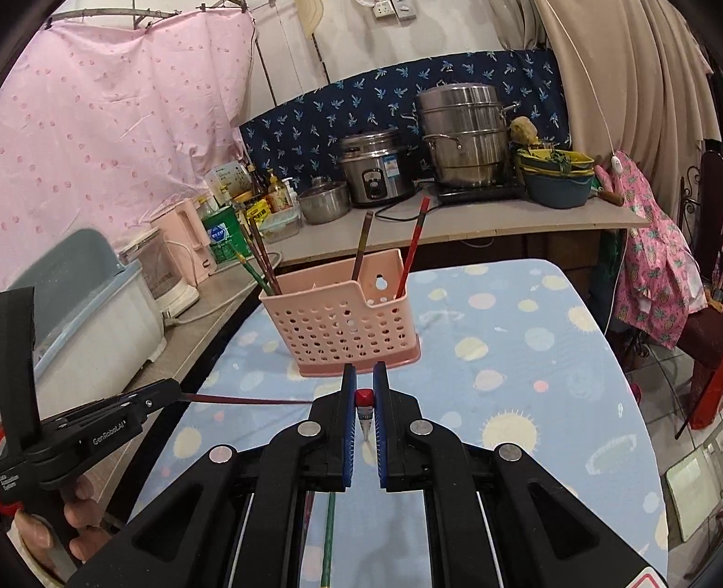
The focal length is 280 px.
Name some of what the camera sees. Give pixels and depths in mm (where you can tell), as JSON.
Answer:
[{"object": "pink kettle", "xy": [187, 242]}, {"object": "red-tipped chopstick", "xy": [364, 399], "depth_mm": 103}, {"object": "rice cooker", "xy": [376, 170], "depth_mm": 887}]

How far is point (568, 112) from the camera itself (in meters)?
0.701

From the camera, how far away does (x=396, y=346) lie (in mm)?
379

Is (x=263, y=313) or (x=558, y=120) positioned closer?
(x=263, y=313)

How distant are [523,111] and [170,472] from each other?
1.452 meters

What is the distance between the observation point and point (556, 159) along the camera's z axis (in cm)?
54.4

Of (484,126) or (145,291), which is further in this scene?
(484,126)

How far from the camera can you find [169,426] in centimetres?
39.1

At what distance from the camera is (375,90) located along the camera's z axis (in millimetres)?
945

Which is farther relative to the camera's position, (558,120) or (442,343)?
(558,120)

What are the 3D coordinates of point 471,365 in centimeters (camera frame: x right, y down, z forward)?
(14.4, 9.4, 34.9)

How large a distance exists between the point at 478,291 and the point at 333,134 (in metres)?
0.982

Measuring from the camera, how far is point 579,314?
0.352m

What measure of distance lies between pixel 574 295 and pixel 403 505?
418mm

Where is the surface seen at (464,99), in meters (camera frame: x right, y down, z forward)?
(0.282, -0.542, 0.620)

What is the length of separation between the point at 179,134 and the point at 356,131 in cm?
73.6

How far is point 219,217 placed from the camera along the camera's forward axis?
0.785 meters

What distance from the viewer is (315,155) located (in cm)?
118.8
